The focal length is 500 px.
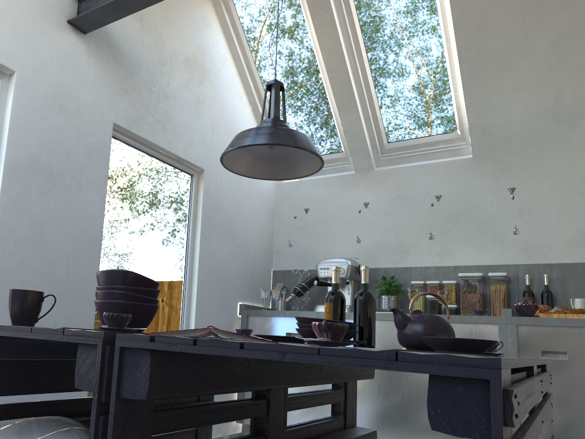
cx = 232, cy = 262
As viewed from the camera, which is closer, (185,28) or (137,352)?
(137,352)

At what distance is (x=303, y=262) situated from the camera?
4.71 metres

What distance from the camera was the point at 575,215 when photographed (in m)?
3.56

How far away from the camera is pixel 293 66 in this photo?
4.37m

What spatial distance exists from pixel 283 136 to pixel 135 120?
70.9 inches

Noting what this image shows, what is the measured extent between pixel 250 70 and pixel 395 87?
128 centimetres

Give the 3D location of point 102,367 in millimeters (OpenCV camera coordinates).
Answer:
(-296, 240, 1142)

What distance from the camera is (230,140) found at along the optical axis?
436cm

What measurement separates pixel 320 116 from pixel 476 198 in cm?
152

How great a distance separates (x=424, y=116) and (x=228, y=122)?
1.64m

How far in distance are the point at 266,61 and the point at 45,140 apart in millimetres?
2414

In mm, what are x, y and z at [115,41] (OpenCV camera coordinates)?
(-739, -1446, 3276)

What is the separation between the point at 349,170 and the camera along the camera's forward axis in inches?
183

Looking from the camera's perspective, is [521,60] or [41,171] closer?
[41,171]

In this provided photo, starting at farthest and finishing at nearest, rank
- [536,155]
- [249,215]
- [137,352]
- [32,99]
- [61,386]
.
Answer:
1. [249,215]
2. [536,155]
3. [32,99]
4. [61,386]
5. [137,352]

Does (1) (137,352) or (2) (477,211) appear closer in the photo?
(1) (137,352)

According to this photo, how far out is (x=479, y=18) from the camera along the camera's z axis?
3.41 m

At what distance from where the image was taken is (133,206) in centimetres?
346

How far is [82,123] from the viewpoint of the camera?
302 centimetres

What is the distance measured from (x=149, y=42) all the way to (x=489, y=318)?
297 centimetres

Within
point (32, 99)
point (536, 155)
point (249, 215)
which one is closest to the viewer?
point (32, 99)

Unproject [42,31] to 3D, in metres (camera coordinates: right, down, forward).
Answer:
(-1.05, -1.30, 2.81)

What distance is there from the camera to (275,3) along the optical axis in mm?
4108
